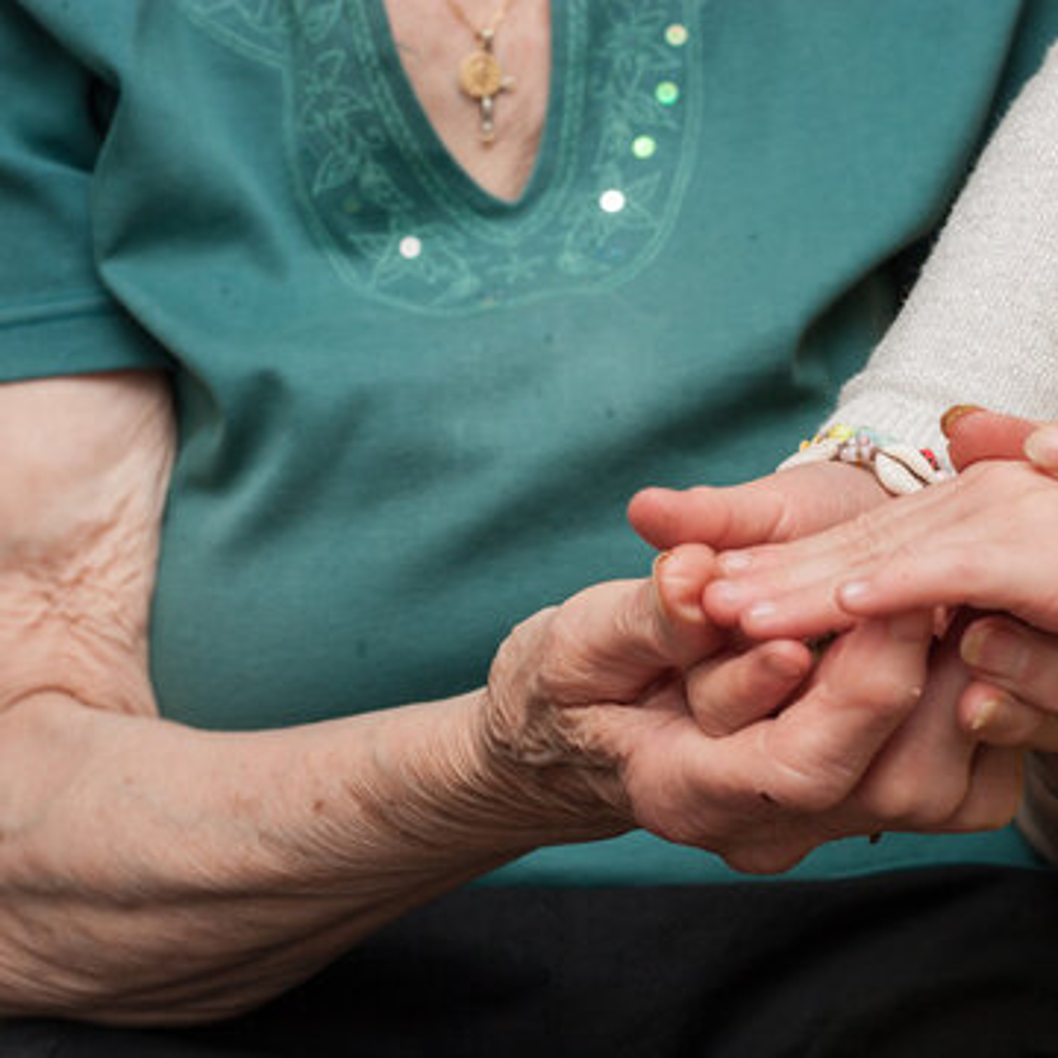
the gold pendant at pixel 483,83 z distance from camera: 36.6 inches
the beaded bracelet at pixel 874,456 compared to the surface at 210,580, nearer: the beaded bracelet at pixel 874,456
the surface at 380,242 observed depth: 36.8 inches
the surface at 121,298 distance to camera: 35.8 inches
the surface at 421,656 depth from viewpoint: 36.3 inches
